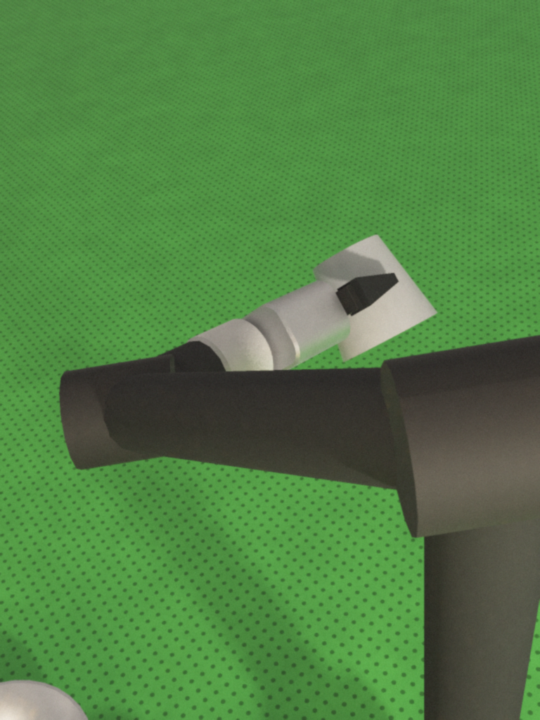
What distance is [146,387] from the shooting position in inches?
21.72

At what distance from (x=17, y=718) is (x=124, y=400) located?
49.6cm

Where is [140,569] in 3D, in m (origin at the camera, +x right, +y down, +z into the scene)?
(-0.146, 0.237, 1.057)

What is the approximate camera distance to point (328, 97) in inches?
74.17

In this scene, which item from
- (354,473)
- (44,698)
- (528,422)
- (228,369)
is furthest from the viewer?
(44,698)

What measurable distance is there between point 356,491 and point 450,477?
800 millimetres

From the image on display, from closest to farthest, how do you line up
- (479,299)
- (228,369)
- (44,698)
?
(228,369)
(44,698)
(479,299)

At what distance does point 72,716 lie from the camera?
2.896ft

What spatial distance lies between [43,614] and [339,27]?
1.575 meters

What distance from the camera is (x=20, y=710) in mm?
908

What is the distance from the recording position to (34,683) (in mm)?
896

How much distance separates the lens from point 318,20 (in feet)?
7.178

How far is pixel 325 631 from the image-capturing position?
968mm

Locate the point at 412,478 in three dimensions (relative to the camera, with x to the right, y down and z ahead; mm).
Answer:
(48, 40, 318)

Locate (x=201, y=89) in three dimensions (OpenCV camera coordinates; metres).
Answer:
(-0.145, -0.572, 1.985)

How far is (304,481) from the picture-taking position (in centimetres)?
112.5

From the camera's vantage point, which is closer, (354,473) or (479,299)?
(354,473)

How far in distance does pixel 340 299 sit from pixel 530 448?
38.6 cm

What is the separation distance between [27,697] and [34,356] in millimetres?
584

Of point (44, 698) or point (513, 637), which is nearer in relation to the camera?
point (513, 637)

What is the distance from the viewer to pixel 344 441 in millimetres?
381

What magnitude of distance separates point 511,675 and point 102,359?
0.989 m

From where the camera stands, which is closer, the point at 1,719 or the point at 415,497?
the point at 415,497
